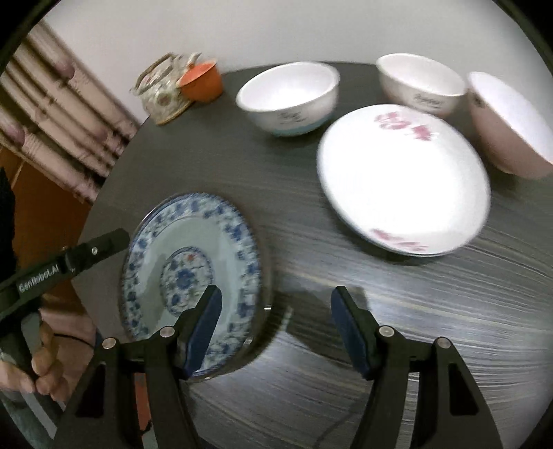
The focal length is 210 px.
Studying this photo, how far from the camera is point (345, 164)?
18.9 centimetres

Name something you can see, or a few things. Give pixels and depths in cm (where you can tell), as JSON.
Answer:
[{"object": "smaller white bowl", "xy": [420, 81], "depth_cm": 17.7}, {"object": "blue-and-white flowered plate", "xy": [194, 249], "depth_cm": 20.3}, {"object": "flowered teapot", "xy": [159, 90], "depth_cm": 29.6}, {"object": "orange lidded cup", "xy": [204, 83], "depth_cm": 28.6}, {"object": "pink bowl", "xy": [508, 124]}]

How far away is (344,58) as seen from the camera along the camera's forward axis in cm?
26.6

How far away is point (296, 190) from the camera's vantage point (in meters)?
0.20

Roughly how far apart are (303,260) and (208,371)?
0.12m

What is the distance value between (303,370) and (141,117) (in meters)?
0.93

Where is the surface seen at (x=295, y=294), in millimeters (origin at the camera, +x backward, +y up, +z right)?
(-169, -49, 16)

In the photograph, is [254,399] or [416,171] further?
[416,171]

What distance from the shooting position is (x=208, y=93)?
312 mm

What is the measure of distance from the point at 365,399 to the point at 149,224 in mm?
280

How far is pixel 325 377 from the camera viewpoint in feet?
0.45

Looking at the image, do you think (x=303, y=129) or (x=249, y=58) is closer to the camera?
(x=303, y=129)

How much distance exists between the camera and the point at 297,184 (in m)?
0.20

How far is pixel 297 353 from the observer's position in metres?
0.15

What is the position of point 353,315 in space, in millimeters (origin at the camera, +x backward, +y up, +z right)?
(-85, -36, 35)

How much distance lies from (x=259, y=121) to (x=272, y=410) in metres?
0.27

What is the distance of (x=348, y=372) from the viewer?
0.436 ft

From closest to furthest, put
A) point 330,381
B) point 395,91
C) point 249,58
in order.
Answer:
point 330,381, point 395,91, point 249,58
